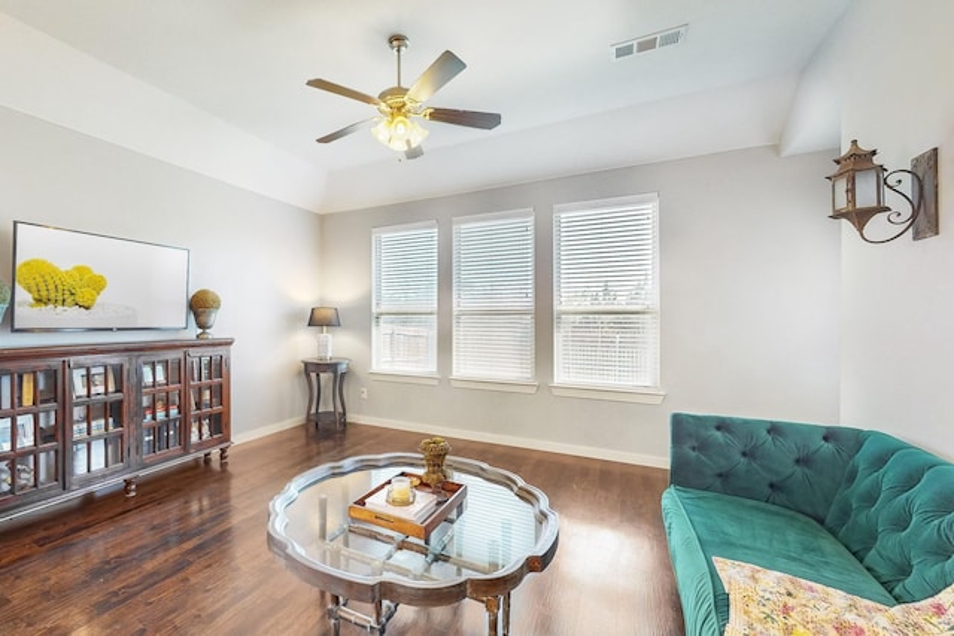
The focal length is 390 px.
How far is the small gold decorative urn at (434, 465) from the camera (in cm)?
195.3
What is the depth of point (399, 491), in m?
1.75
